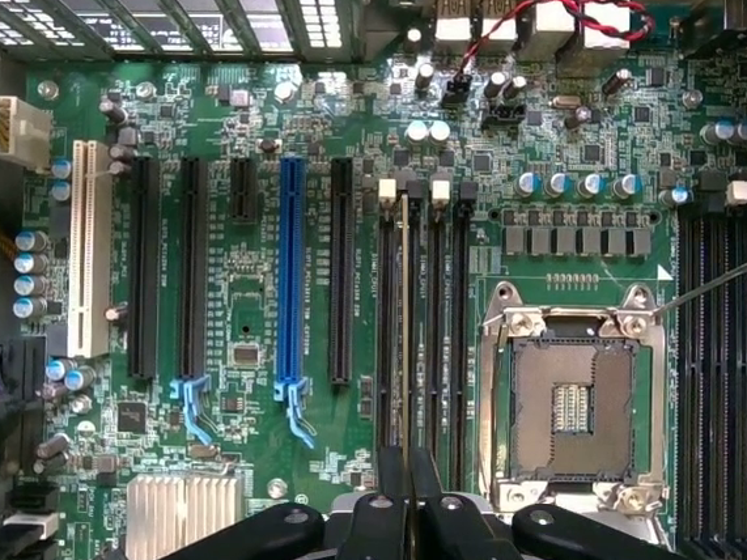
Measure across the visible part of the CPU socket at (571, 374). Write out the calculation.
True size: about 7.8 cm
Endpoints: (570, 495), (573, 307)
Size in the image = sqrt((573 - 570)^2 + (495 - 307)^2) = 188 px
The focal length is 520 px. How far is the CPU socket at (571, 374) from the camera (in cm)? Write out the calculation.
Depth = focal length * true size / size in the image = 520 * 7.8 / 188 = 21.6 cm
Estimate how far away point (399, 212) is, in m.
0.212
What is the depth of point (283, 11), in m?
0.178
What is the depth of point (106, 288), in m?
0.213
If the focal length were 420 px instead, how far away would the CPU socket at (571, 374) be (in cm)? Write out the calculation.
Depth = focal length * true size / size in the image = 420 * 7.8 / 188 = 17.4 cm
